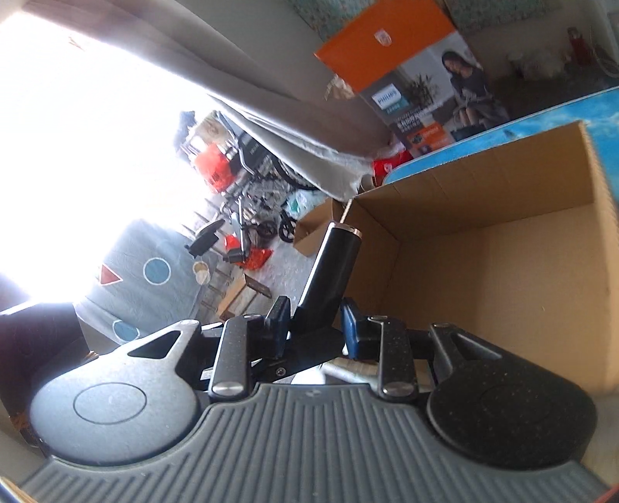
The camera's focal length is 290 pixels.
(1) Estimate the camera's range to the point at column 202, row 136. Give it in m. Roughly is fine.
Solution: 2.2 m
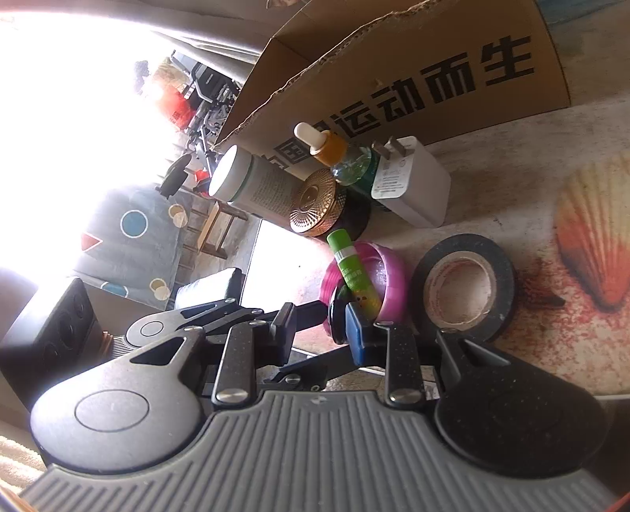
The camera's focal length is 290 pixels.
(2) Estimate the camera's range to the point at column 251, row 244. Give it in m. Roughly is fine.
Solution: 1.6 m
